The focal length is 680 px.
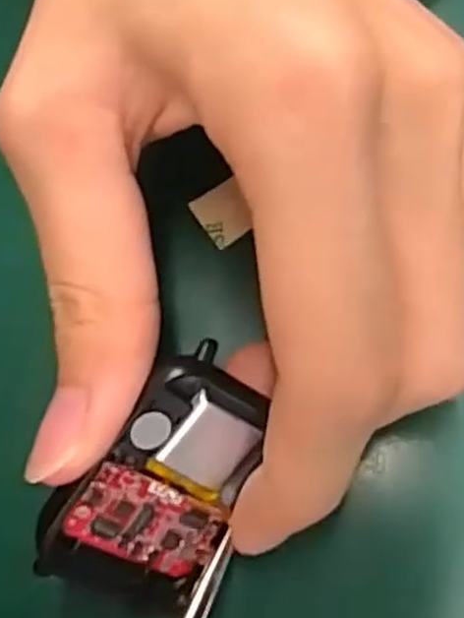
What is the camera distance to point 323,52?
93 mm

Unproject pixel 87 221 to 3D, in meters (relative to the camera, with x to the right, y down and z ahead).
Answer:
(-0.026, -0.016, 0.127)

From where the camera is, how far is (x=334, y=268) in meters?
0.101

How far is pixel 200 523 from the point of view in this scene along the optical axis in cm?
14.6

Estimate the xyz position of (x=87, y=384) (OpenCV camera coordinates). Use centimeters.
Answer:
(-2.4, 1.2, 12.7)

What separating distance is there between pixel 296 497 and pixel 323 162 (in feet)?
0.192

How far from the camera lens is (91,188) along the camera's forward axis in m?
0.127

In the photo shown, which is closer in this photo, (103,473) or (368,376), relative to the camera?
(368,376)

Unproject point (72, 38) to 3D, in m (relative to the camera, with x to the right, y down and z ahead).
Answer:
(-0.029, -0.049, 0.122)

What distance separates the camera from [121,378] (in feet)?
0.413

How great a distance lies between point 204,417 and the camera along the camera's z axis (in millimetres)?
138

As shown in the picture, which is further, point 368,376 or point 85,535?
point 85,535

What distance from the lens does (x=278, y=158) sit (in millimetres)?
99

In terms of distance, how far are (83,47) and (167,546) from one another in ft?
0.314

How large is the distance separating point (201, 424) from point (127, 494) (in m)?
0.018

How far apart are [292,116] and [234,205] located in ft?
0.259

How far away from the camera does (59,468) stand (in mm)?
127

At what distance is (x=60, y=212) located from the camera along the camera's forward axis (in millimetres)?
126
